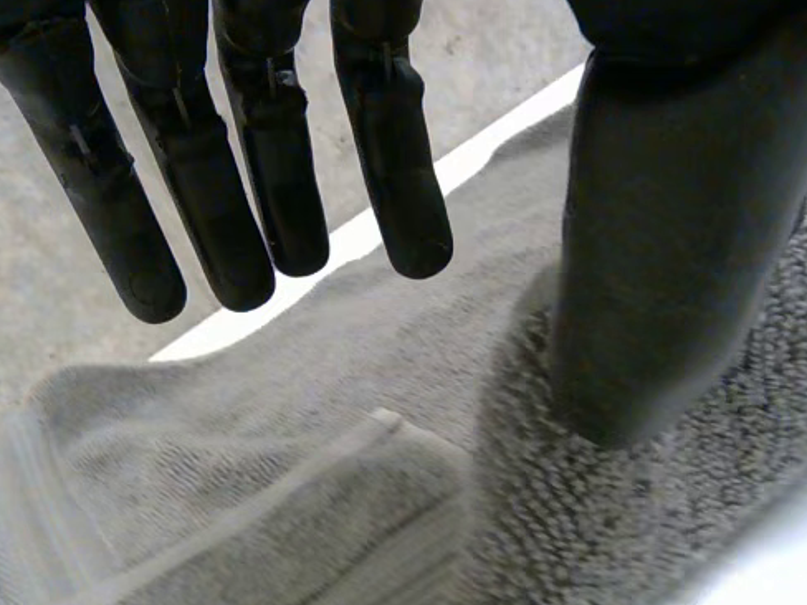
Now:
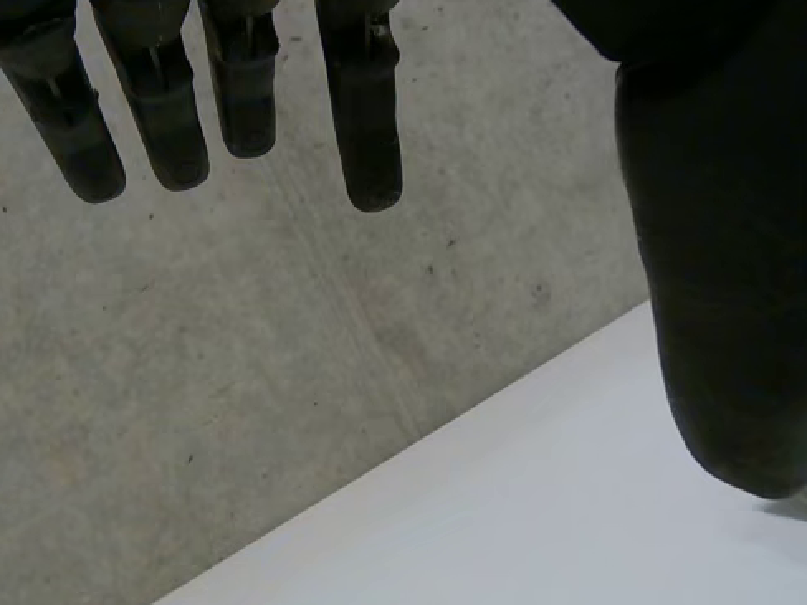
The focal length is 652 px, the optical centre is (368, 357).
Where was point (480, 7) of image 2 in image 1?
out of view
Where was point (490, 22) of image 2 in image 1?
out of view
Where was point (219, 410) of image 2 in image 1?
out of view
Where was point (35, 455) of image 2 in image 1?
out of view
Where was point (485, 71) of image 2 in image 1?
out of view
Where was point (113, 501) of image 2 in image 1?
out of view
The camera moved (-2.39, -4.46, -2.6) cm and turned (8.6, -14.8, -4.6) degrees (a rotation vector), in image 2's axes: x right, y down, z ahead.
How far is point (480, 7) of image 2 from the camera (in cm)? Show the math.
Match in image 1: out of view, so can't triangulate
Depth by eye ≈ 73.0 cm
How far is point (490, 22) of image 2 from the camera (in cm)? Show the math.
Match in image 1: out of view, so can't triangulate
Depth by eye ≈ 73.4 cm
